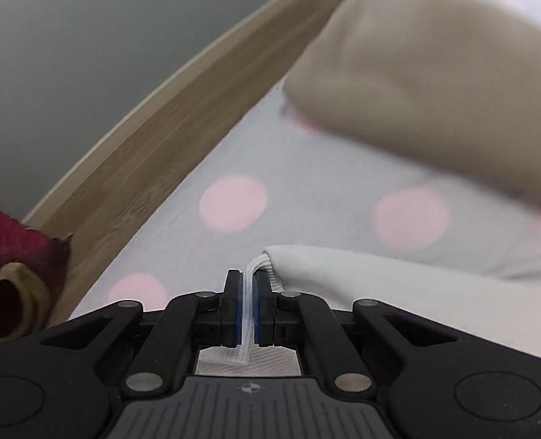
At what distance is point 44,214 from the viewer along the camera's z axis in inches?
40.56

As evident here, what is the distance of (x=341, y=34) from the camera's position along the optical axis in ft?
1.265

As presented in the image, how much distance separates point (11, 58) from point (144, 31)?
455mm

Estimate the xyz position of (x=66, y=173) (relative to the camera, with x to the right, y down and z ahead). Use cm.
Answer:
(-68.0, -14.4, 104.4)

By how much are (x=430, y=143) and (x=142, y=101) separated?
1065 mm

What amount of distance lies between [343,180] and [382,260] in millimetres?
107

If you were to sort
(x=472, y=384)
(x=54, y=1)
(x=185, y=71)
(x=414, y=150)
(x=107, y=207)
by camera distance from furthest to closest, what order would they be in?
(x=185, y=71)
(x=107, y=207)
(x=54, y=1)
(x=414, y=150)
(x=472, y=384)

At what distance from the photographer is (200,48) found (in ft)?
3.960

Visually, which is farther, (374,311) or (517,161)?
(517,161)

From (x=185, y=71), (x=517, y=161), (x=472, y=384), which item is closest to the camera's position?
(x=472, y=384)

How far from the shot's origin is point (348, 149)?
38.1 centimetres

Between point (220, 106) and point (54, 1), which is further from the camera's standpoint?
point (220, 106)

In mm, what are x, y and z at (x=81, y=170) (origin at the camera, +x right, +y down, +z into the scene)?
(-636, -158, 1075)

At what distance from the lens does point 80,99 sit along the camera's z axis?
953 millimetres

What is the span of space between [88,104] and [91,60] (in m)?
0.143

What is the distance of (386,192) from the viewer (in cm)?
34.7

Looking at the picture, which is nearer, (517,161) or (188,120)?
(517,161)

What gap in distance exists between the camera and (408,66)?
1.135 feet

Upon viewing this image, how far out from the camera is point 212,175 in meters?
0.400

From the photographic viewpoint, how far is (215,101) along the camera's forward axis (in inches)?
47.51

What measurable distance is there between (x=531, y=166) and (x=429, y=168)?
4.47 inches

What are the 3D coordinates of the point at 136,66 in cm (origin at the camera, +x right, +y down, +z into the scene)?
(-44.4, -50.5, 104.8)

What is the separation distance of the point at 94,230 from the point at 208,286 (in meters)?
0.853
